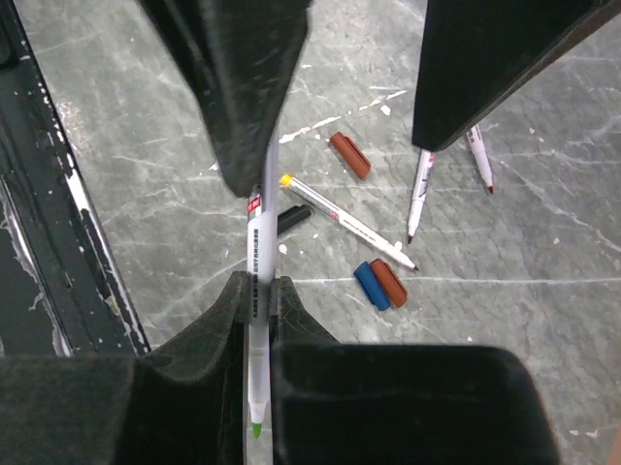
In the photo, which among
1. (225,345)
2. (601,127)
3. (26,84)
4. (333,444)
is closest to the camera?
(333,444)

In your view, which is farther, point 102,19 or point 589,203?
point 589,203

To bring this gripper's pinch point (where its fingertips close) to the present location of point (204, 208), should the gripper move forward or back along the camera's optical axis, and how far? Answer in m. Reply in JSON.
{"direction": "forward", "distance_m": 0.195}

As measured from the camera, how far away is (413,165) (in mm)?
352

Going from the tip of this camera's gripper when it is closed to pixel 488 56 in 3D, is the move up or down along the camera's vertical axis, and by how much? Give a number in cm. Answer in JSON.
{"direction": "up", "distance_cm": 6.9}

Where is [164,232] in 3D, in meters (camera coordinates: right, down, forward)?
(-0.122, 0.000, 0.342)

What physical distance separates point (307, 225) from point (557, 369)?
0.790 ft

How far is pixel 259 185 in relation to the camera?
141 mm

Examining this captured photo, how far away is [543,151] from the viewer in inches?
14.07

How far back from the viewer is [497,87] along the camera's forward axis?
12.4 centimetres

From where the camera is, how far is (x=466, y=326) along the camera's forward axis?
0.357m

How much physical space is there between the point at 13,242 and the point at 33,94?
125 millimetres

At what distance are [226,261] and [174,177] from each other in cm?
8.2

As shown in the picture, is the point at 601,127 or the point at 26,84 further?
the point at 601,127

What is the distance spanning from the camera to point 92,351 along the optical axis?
33.8 cm

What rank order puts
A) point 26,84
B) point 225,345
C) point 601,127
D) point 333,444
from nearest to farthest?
point 333,444
point 225,345
point 26,84
point 601,127

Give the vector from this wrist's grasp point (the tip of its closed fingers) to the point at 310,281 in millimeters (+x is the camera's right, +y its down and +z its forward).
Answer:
(14, 22, 201)

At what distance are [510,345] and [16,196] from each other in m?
0.429

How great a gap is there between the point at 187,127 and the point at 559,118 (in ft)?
1.005

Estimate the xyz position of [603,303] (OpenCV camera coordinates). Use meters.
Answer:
(0.242, 0.059, 0.363)

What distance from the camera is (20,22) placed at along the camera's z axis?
33.2cm

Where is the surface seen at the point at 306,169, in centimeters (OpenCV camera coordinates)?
(-0.4, -5.2, 34.7)

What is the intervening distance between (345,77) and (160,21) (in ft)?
0.873

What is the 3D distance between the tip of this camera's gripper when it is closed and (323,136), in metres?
0.223

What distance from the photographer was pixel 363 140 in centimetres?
34.9

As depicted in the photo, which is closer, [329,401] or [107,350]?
[329,401]

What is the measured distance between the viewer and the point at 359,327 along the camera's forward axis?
352 mm
